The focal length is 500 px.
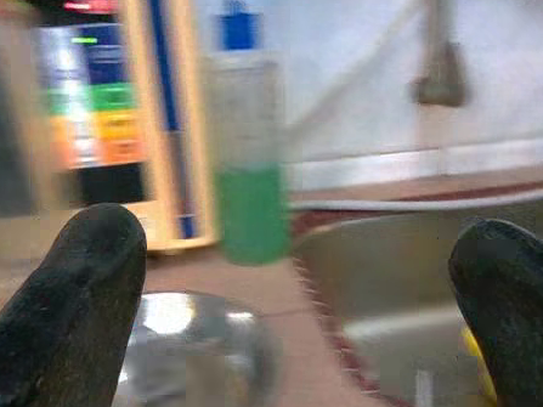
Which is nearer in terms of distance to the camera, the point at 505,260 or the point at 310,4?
the point at 505,260

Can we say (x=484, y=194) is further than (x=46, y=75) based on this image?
Yes

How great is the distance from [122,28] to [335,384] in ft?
0.91

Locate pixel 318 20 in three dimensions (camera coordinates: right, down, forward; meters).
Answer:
(0.052, -0.203, 0.549)

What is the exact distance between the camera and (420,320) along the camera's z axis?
1.835ft

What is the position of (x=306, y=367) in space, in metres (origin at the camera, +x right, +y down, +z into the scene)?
(0.021, 0.097, 0.286)

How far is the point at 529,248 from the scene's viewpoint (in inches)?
3.35

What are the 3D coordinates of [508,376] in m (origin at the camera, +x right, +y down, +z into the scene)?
(0.040, 0.029, 0.082)

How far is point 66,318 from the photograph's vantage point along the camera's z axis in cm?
6.5

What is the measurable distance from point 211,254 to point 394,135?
0.29 metres

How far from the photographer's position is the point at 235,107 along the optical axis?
1.228 feet

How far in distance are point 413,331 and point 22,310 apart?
21.16 inches

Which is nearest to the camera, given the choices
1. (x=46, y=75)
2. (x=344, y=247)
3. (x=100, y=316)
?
(x=100, y=316)

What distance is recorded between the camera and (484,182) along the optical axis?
0.60 metres

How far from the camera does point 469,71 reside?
60.0cm

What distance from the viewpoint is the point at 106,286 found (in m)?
0.08

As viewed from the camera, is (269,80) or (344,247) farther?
(344,247)

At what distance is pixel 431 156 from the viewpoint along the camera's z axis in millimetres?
621

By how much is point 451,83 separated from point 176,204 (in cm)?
32.8

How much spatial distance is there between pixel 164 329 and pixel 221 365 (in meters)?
0.05

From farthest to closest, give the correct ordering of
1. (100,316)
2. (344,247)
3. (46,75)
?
1. (344,247)
2. (46,75)
3. (100,316)

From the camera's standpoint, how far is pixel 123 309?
85 millimetres
